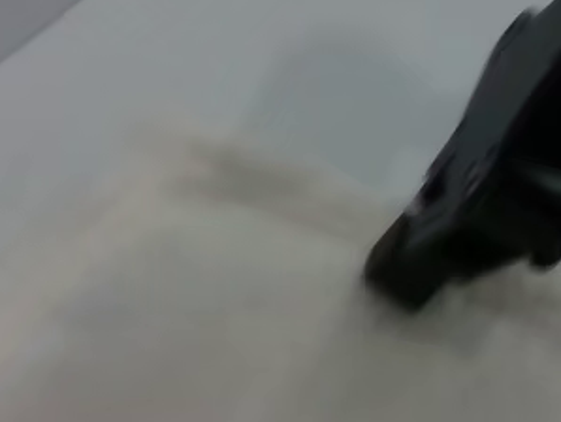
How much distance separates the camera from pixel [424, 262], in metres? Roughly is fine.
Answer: approximately 0.33m
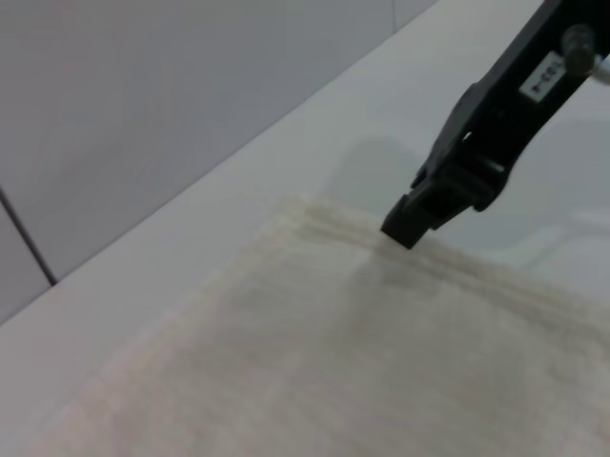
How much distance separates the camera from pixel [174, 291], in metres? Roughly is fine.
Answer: approximately 0.35m
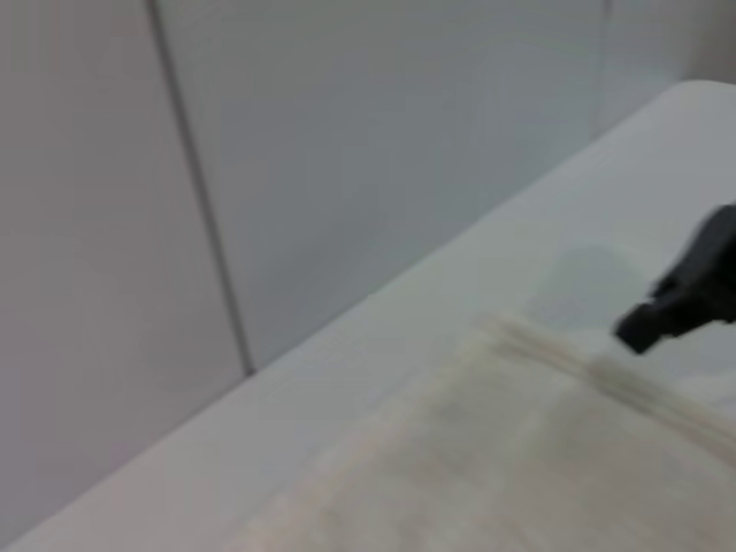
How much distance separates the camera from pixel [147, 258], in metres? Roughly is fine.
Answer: approximately 0.37m
